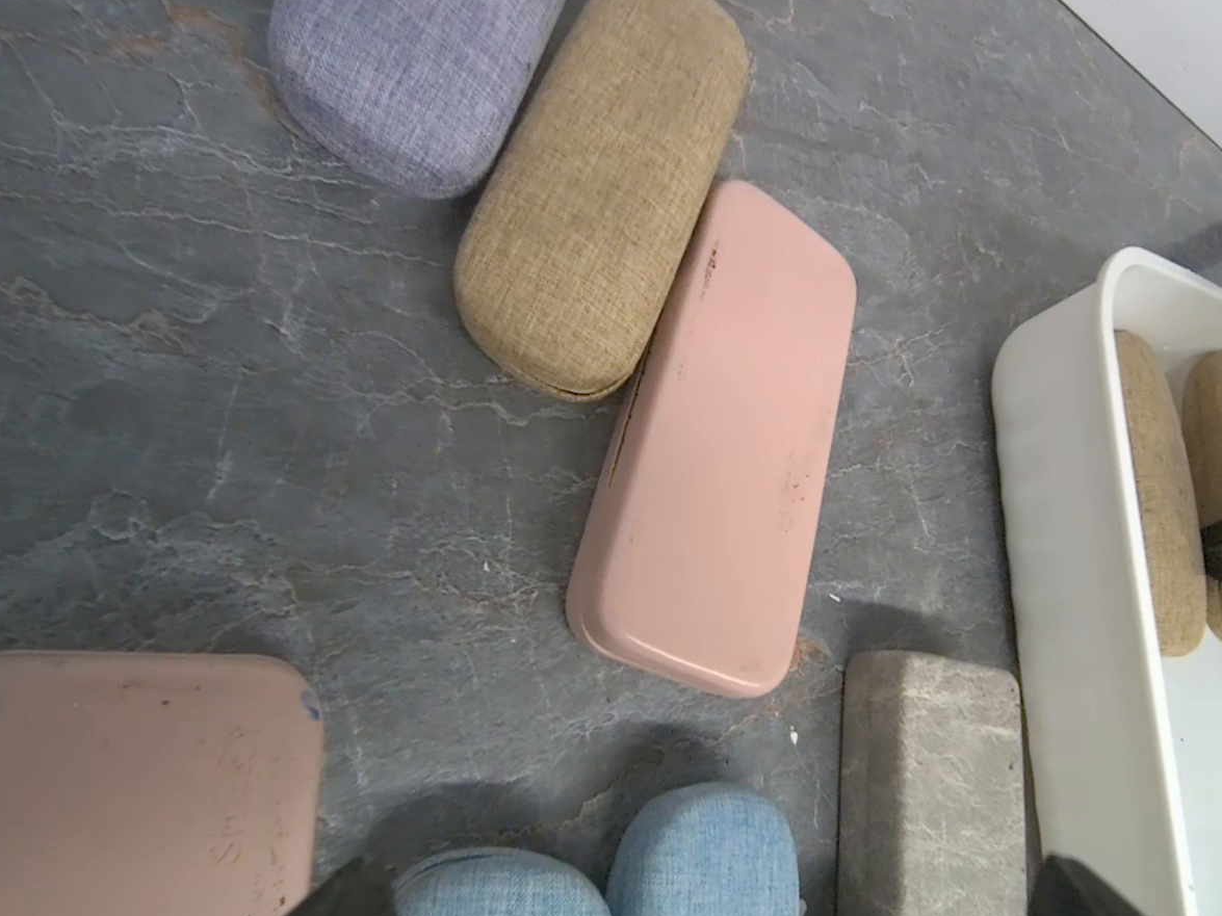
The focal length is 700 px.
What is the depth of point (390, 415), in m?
0.20
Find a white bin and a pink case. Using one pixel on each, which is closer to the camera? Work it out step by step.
White bin: pixel (1218, 781), depth ~ 40.6 cm
Pink case: pixel (692, 569), depth ~ 20.6 cm
Comparison: 20.6 < 40.6
Closer: pink case
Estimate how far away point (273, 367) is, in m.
0.18
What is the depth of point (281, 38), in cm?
17.4
